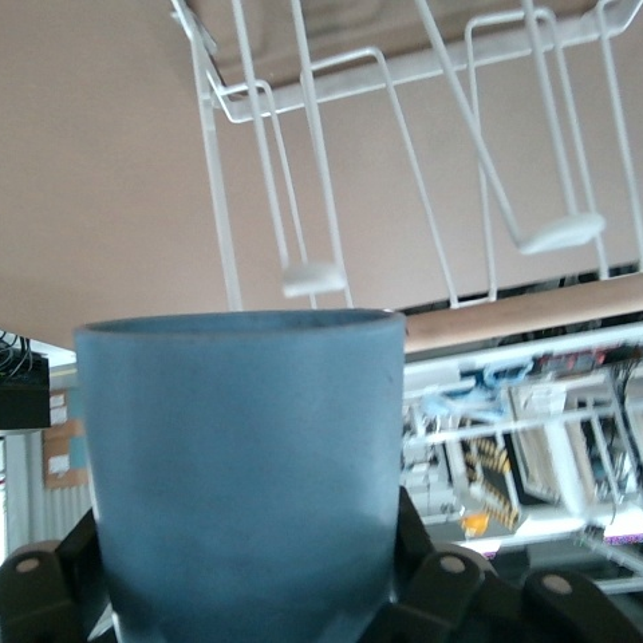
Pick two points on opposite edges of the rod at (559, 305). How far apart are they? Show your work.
Real span ≈ 1.4 cm
Opposite edges: (556, 289), (563, 325)
Span in the image = √((563 − 556)² + (325 − 289)²) = 37 px
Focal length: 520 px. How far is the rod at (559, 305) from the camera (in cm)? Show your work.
Distance from the camera = focal length × real span / span in the image = 520 × 1.4 / 37 = 19.7 cm
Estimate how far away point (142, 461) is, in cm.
9.3
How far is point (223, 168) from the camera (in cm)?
38.5
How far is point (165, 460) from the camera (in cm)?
9.1
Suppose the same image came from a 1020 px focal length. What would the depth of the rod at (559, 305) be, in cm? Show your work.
Distance from the camera = focal length × real span / span in the image = 1020 × 1.4 / 37 = 38.6 cm
